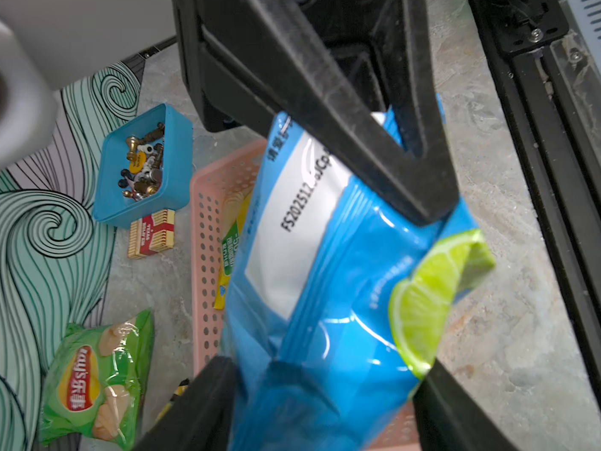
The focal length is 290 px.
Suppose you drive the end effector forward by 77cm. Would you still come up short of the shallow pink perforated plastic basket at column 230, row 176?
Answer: Nope
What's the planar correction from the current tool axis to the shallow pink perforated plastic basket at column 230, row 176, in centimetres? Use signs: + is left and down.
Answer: +13.6, +6.6
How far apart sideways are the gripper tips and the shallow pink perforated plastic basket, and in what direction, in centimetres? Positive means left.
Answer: +13.6
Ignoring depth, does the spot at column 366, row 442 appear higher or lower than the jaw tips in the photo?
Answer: Lower
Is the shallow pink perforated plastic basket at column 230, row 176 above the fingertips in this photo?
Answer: Yep
